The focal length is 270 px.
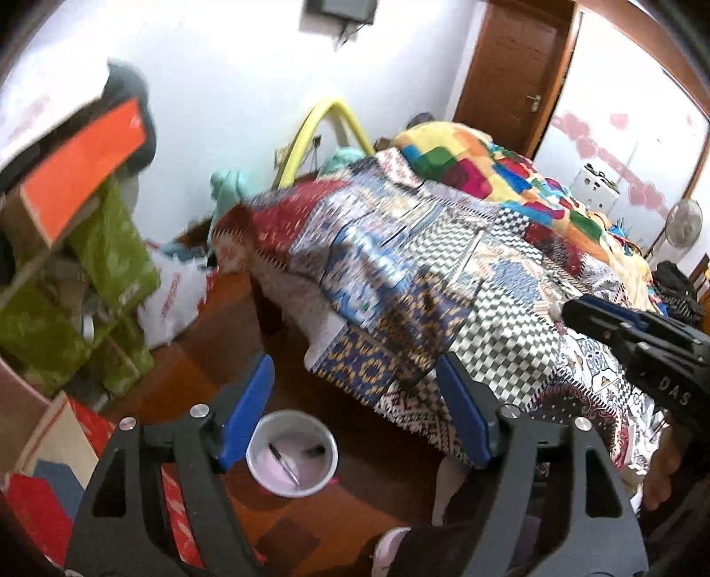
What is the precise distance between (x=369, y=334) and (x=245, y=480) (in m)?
0.54

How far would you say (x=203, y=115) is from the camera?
723 millimetres

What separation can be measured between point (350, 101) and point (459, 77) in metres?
1.83

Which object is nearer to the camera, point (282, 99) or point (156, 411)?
point (156, 411)

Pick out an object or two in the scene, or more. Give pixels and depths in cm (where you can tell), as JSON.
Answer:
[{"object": "patchwork cover", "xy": [444, 275], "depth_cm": 45.3}, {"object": "white plastic bag", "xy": [178, 298], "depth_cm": 71.4}, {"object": "orange-topped box", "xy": [84, 173]}, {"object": "white round bin", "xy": [291, 457], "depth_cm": 58.0}, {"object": "wooden door", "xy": [510, 76], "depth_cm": 178.0}]

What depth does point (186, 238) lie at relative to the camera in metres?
0.97

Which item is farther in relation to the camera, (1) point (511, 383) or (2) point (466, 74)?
(2) point (466, 74)

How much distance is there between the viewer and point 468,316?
40.7 cm

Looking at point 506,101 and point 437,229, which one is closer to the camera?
point 437,229

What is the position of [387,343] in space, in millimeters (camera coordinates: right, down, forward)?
(51, 92, 431)

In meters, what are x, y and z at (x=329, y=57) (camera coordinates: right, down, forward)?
(-0.129, -1.095, 0.956)

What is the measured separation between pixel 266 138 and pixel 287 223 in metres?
0.84

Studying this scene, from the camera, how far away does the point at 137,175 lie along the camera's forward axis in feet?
2.11

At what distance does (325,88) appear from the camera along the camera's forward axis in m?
1.09

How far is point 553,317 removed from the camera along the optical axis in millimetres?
427

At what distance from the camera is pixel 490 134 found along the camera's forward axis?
232.3 centimetres

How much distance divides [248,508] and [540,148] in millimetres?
2732

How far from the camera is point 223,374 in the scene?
71.5cm
